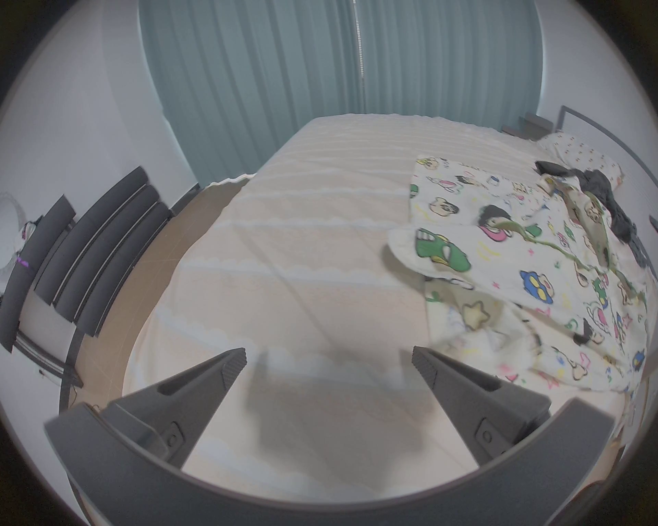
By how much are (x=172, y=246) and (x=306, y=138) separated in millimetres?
1154

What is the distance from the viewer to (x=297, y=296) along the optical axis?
0.14 meters

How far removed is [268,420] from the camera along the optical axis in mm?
85

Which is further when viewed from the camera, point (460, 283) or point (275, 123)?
point (275, 123)

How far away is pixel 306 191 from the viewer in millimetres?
266

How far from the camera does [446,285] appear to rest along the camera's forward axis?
0.428 ft

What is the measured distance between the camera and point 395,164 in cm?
30.1

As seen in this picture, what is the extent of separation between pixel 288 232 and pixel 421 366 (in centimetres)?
18.1

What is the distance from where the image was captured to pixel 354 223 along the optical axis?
0.20 metres

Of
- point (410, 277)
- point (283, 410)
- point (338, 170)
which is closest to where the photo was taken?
point (283, 410)

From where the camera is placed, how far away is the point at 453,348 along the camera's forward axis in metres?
0.10

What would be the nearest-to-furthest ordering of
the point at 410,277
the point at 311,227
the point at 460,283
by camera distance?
the point at 460,283 → the point at 410,277 → the point at 311,227

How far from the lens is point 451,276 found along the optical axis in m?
0.12

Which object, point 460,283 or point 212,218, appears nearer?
point 460,283

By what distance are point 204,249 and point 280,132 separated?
1431 mm

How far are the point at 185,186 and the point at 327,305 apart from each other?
2041 mm

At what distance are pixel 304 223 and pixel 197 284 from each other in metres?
0.14

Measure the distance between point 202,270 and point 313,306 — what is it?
149 mm

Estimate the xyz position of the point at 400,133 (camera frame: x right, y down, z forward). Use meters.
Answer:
(0.234, -0.417, 0.472)

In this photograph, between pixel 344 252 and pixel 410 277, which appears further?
pixel 344 252

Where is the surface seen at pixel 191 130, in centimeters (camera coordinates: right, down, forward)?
(-121.3, -116.8, 109.4)

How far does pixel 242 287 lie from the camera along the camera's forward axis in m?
0.16

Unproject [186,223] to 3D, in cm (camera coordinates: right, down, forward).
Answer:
(-114.4, -31.4, 118.3)
